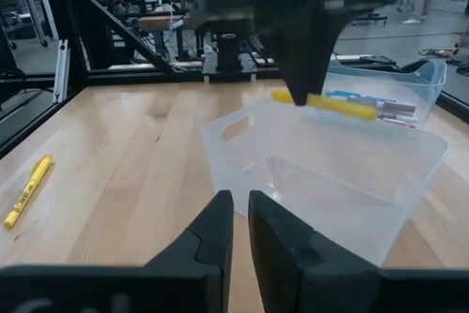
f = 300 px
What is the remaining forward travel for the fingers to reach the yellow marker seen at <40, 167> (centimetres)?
Approx. 27.8 cm.
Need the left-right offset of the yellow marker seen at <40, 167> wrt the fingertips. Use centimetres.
Left by 23.9 cm.
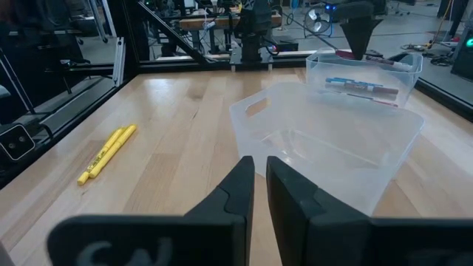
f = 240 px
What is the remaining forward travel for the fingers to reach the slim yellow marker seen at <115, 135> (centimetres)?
Approx. 27.7 cm.
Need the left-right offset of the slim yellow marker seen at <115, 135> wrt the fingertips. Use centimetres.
Left by 21.5 cm.
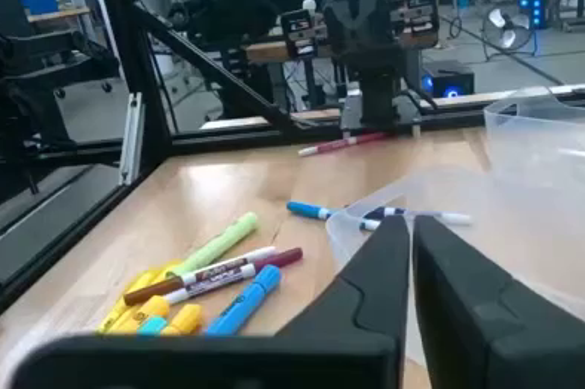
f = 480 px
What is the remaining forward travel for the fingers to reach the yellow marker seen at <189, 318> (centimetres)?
Approx. 20.4 cm.
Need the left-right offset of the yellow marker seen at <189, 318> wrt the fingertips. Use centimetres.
Left by 14.2 cm.
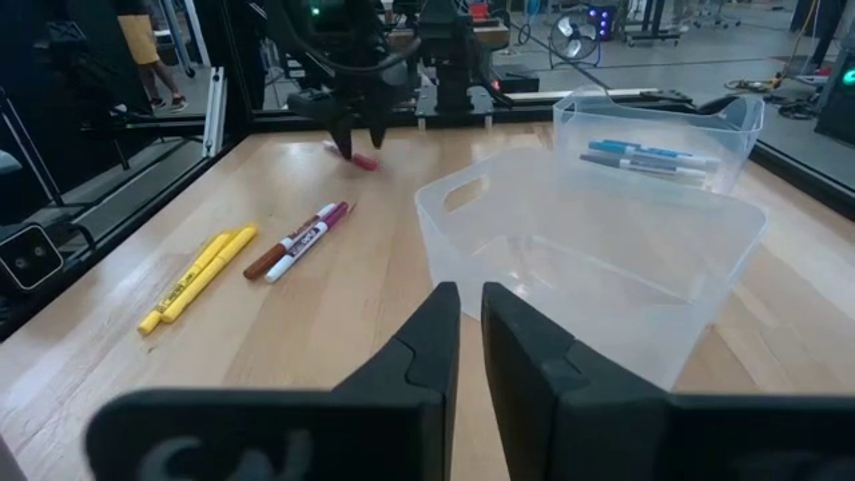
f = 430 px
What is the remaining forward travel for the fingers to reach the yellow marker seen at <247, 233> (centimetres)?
Approx. 30.5 cm.
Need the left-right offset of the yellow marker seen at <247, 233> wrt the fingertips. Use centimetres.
Left by 19.0 cm.
